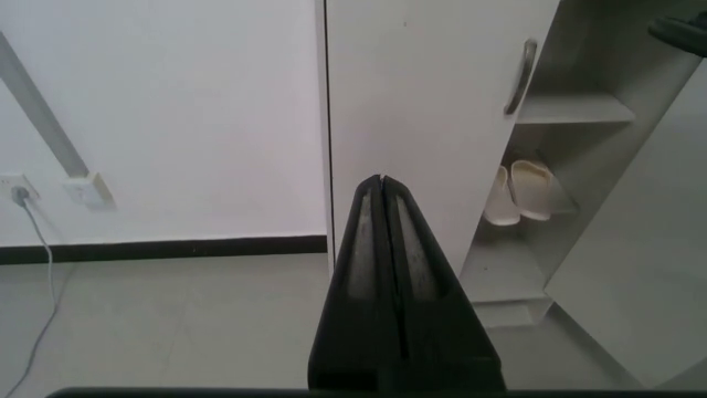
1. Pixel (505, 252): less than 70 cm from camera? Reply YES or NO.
NO
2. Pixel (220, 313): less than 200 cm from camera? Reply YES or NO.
YES
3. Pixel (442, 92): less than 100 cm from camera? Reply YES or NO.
YES
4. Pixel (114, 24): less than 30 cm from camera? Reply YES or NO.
NO
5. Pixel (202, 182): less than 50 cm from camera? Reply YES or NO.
NO
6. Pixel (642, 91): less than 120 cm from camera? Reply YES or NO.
YES
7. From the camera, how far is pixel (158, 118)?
83.6 cm
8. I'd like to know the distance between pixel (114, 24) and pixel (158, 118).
20.4 cm
